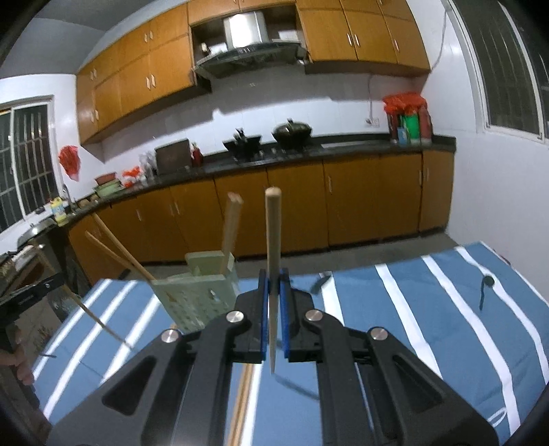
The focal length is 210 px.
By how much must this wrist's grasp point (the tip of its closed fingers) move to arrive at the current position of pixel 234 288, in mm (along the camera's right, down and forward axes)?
(-55, 54, 152)

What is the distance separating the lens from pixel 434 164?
3.981 feet

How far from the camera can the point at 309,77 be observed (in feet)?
5.021

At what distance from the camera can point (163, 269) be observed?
1.722 m

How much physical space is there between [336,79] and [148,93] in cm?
164.7

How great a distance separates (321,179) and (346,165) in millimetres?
200

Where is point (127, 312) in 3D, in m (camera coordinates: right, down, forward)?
(-0.345, 0.210, 0.378)

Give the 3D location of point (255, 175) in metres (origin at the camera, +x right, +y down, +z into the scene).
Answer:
(-0.120, -0.322, 1.367)

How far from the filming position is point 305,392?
21.0 centimetres

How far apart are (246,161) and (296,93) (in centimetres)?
81.8

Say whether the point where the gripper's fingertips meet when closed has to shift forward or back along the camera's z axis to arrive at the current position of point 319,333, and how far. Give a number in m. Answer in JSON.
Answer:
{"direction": "back", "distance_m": 0.061}

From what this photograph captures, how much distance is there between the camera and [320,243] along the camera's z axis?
1.558 meters

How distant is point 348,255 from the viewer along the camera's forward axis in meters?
1.516

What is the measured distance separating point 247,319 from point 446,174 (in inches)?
73.49

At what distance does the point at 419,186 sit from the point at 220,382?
5.615 feet

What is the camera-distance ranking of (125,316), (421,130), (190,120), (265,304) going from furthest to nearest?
(190,120) → (421,130) → (125,316) → (265,304)

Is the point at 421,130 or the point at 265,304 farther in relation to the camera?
the point at 421,130

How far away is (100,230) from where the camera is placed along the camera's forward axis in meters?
1.375

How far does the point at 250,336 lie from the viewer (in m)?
0.069

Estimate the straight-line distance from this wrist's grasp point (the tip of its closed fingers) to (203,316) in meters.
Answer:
0.221

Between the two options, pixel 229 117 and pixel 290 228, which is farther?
pixel 229 117

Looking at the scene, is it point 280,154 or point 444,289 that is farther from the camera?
point 280,154

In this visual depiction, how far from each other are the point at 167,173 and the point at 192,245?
818 millimetres

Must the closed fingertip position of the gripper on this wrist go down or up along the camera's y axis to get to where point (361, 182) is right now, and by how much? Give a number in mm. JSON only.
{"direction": "up", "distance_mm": 318}

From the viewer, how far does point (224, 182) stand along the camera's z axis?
1.398m

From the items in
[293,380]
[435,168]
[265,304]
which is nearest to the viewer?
[265,304]

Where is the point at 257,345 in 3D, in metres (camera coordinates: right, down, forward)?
(-0.005, 0.042, 0.064)
